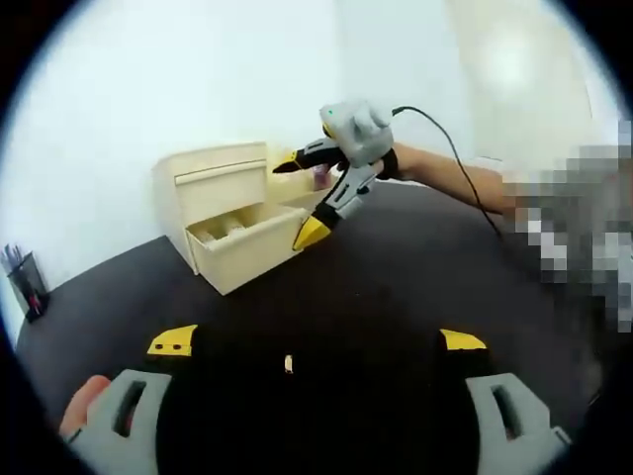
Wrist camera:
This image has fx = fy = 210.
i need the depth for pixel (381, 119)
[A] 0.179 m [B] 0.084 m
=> A
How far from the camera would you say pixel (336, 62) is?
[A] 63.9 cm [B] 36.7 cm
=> A
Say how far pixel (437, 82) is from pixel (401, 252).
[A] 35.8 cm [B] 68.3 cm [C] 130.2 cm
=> B
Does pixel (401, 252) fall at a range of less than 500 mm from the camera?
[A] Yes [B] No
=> A
